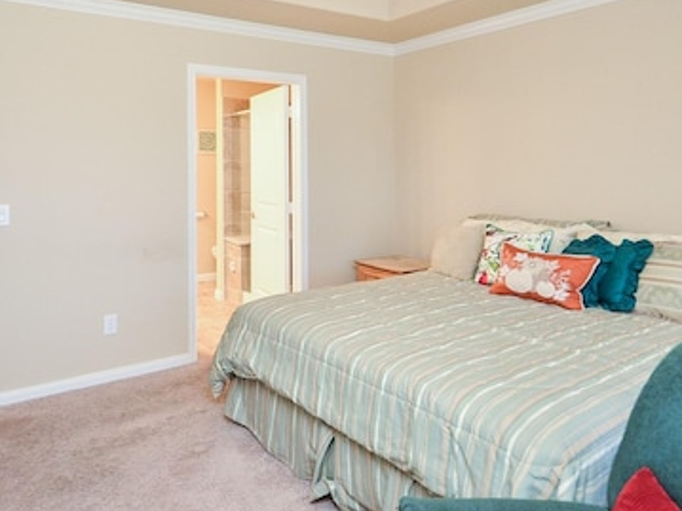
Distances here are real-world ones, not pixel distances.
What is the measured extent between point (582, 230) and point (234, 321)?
199 centimetres

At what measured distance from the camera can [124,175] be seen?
373 centimetres

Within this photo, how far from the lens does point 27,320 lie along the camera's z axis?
3503 mm

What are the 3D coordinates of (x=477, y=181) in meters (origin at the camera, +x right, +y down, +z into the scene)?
(1.00, -0.55, 4.29)

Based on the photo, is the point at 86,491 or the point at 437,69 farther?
the point at 437,69

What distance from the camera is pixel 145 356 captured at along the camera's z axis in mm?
3942

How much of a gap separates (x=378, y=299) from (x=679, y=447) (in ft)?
6.38

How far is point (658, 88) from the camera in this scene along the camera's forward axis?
3225mm

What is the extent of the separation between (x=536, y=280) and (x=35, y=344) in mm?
2898

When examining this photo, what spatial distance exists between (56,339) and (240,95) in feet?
11.7

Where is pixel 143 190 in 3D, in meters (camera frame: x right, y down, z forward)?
(-1.30, -0.43, 3.81)

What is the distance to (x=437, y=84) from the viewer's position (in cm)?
451

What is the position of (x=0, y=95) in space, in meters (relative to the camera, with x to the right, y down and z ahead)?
(-1.95, -0.92, 3.26)

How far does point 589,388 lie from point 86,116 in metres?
3.14

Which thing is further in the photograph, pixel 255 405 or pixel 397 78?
pixel 397 78

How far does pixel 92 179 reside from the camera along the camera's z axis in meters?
3.62

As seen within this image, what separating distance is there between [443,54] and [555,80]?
103 cm

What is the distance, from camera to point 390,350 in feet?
7.56

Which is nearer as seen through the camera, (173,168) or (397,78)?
(173,168)

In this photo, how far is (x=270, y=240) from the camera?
499 cm

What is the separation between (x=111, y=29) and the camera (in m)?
3.55

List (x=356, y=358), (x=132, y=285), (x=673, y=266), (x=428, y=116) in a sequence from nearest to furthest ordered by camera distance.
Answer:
(x=356, y=358), (x=673, y=266), (x=132, y=285), (x=428, y=116)

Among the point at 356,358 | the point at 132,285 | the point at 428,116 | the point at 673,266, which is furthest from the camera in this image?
the point at 428,116
